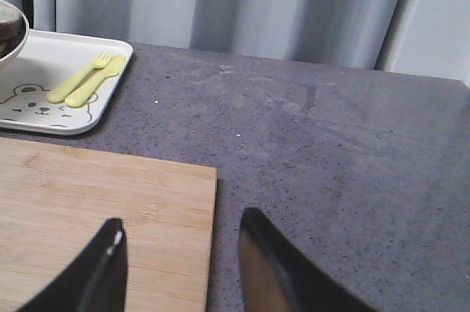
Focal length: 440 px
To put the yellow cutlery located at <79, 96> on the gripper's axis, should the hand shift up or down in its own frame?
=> down
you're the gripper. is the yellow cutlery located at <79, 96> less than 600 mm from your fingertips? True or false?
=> true
